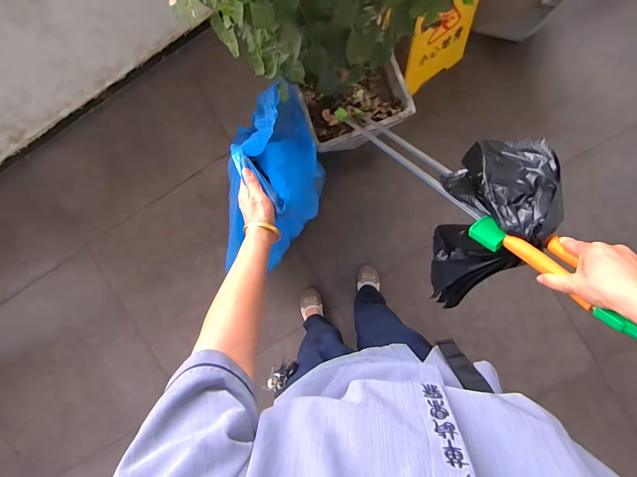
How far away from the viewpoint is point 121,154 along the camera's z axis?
50.18 inches

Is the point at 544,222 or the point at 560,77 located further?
the point at 560,77

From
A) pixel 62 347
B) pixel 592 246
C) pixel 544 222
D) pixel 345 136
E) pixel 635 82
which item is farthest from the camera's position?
pixel 62 347

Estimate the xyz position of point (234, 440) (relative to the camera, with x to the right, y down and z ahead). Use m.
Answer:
(-0.069, 0.168, 0.262)

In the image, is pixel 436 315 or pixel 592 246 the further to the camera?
pixel 436 315

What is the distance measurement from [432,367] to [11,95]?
4.947 ft

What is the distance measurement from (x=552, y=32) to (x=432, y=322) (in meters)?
1.186

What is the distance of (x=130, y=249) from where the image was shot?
4.154ft

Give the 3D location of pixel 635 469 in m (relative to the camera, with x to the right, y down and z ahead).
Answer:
(1.233, 0.899, 1.232)

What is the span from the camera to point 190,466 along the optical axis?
0.241 metres

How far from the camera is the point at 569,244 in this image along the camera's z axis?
0.414 m

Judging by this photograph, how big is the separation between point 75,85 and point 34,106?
16.0 cm

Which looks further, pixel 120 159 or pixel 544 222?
pixel 120 159

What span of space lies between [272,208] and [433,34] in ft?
2.883

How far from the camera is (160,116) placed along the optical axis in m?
1.269

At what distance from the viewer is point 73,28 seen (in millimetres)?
1006

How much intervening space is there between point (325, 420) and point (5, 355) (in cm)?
165.7

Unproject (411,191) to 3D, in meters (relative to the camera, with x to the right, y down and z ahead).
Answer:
(0.353, -0.177, 1.202)

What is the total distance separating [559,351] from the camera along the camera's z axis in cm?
122.4

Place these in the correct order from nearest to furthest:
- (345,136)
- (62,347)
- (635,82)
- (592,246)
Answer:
(592,246) < (345,136) < (635,82) < (62,347)

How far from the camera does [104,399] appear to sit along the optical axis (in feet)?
4.522

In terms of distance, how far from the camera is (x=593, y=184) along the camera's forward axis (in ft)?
4.153

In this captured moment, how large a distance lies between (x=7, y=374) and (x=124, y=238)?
29.47 inches
